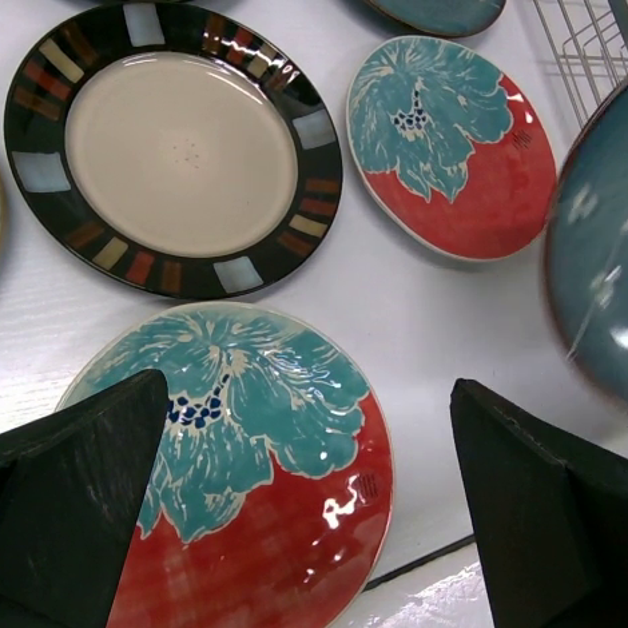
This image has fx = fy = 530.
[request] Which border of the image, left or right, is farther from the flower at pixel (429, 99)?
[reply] left
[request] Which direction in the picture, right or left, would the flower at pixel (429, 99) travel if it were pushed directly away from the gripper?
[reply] right
